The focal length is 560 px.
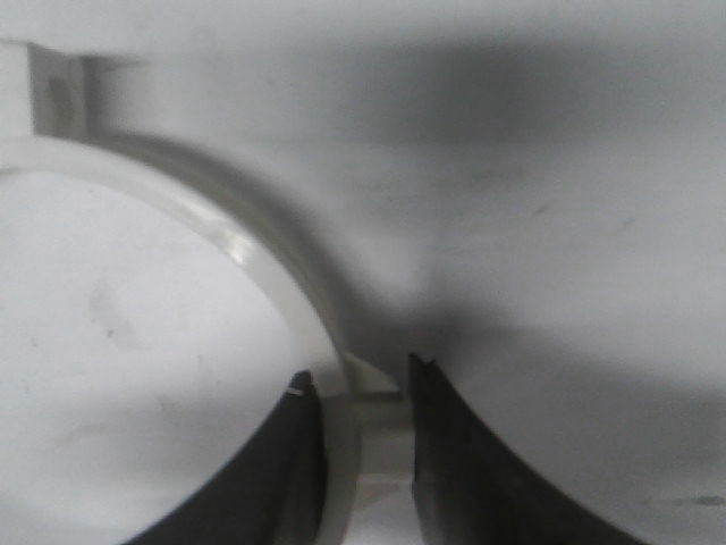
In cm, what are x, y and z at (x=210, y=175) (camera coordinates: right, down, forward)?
(-3.3, -1.9, 12.4)

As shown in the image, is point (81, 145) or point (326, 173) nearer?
point (81, 145)

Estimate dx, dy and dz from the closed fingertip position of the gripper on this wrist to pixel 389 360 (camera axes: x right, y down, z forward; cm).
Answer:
(0.4, -0.8, 1.6)

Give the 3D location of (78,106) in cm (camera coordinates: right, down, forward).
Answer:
(-5.7, -3.1, 11.5)

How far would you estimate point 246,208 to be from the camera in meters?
0.119

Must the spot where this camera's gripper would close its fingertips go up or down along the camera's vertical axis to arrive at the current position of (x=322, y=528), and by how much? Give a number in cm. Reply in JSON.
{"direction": "down", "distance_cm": 2.1}

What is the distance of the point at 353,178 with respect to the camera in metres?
0.125

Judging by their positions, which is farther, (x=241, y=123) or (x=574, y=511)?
(x=241, y=123)

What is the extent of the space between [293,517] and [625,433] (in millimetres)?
97

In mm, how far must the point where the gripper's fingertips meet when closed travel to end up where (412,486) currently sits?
18

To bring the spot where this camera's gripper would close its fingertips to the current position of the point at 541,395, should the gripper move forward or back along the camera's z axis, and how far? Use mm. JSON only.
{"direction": "forward", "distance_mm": 19}

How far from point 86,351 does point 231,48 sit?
7.7 cm

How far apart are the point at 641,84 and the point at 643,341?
0.059m

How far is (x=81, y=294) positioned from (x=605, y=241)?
0.121 meters

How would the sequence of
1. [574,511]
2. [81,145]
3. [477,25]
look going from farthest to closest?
[477,25]
[81,145]
[574,511]

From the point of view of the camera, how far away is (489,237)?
0.128 m

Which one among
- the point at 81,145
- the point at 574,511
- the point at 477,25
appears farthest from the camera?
the point at 477,25

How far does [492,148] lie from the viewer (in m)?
0.124

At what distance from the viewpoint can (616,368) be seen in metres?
0.135

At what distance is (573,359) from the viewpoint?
0.440 ft

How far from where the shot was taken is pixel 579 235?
0.128 m

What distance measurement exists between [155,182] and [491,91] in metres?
0.072

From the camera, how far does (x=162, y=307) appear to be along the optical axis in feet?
0.426

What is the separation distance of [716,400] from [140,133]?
0.148 metres

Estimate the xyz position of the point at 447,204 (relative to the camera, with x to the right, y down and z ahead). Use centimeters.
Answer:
(2.0, -1.2, 12.6)

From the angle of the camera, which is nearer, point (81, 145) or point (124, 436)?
point (81, 145)

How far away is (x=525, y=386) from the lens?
0.444ft
